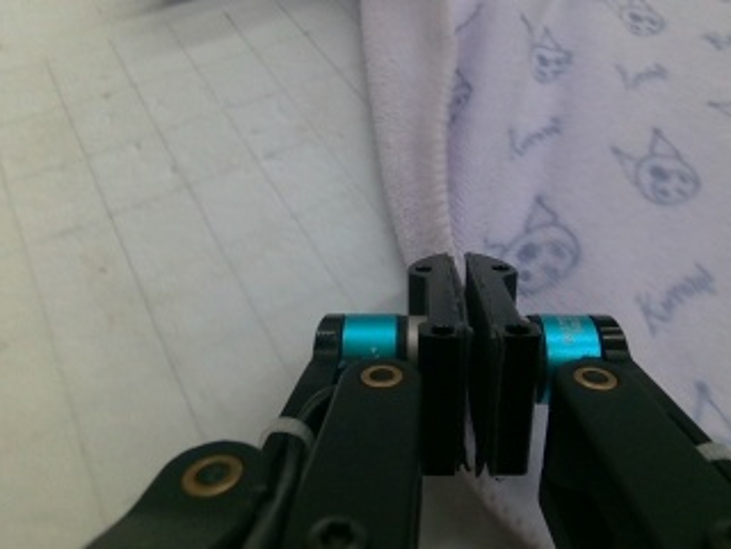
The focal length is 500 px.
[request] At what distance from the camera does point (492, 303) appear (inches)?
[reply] 3.2 in
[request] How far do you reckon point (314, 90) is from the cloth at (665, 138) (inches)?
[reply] 4.4 in
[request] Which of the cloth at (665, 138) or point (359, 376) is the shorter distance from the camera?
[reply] point (359, 376)
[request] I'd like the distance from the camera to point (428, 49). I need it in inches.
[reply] 6.0 in
